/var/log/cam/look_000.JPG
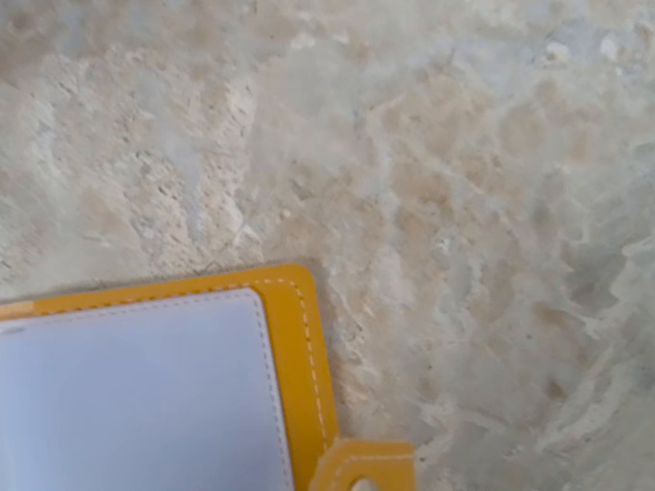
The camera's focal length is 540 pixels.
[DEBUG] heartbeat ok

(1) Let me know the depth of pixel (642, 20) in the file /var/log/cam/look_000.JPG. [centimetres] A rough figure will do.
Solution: 17
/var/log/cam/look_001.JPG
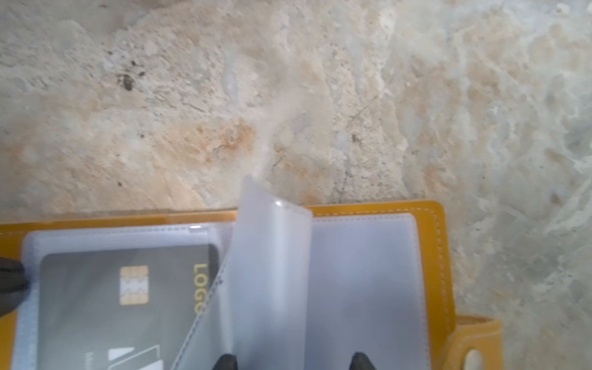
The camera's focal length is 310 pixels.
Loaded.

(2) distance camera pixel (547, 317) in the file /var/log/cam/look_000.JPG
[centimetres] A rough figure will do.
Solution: 14
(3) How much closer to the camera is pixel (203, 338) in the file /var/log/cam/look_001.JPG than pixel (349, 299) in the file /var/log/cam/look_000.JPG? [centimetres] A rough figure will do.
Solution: 3
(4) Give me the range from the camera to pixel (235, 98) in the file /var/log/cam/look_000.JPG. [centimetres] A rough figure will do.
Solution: 13
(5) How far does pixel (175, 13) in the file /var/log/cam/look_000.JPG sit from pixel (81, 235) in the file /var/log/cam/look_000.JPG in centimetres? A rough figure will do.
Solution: 5
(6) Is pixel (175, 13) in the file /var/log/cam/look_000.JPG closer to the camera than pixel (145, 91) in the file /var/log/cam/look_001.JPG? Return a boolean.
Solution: False
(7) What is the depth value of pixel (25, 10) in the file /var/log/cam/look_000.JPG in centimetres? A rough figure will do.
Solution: 13
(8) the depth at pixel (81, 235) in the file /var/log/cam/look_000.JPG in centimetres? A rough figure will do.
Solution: 12
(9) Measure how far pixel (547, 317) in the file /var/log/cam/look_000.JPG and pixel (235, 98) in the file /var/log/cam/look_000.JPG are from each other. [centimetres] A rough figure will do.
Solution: 9
